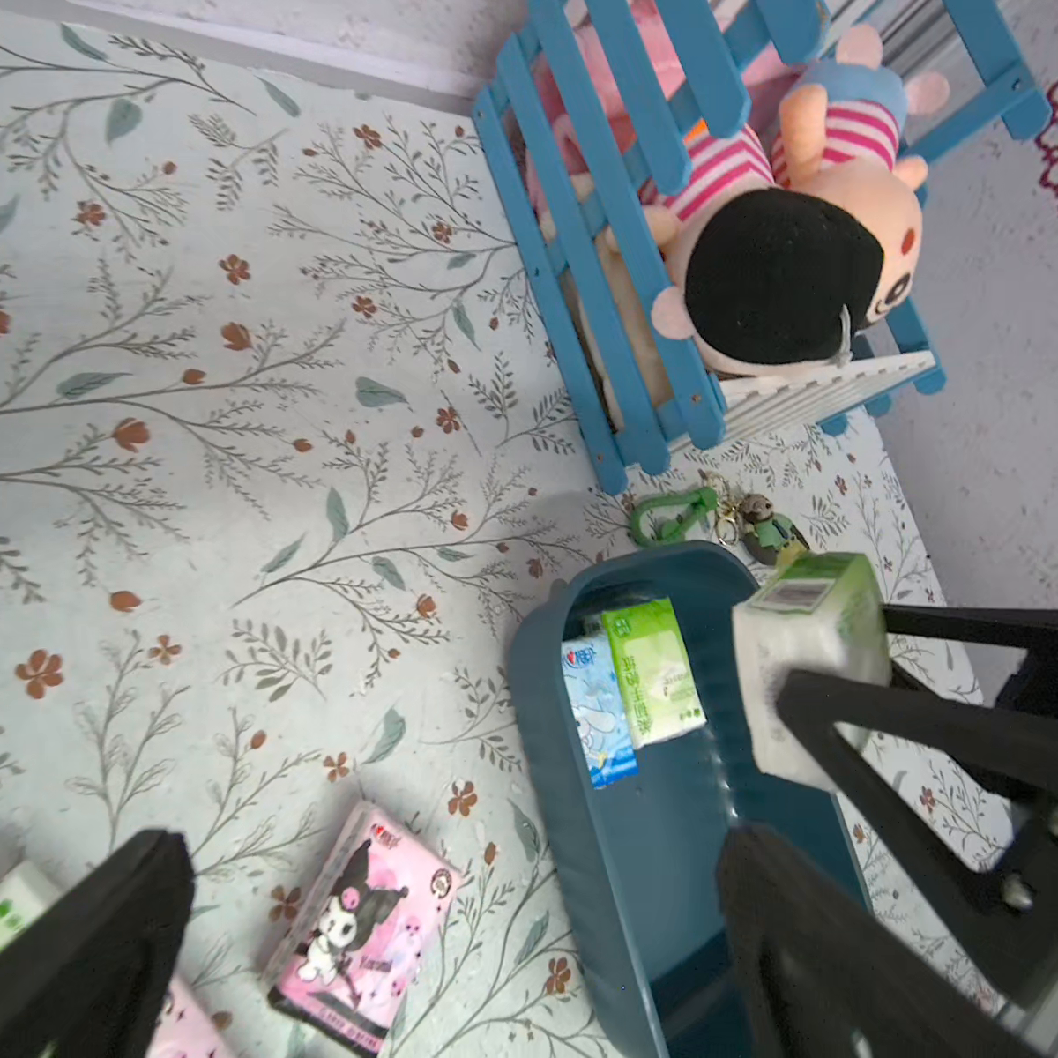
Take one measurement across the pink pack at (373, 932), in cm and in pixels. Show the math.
Real size ≈ 5.3 cm
Endpoints: (308, 897), (420, 958)
Size in pixels = √((420 - 308)² + (958 - 897)²) = 128 px
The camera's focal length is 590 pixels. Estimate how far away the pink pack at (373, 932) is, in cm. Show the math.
Distance = focal length × real size / size in pixels = 590 × 5.3 / 128 = 24.4 cm
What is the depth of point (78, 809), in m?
0.237
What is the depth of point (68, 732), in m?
0.243
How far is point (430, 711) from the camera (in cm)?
31.4
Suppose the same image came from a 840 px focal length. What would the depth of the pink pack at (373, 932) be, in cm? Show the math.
Distance = focal length × real size / size in pixels = 840 × 5.3 / 128 = 34.8 cm
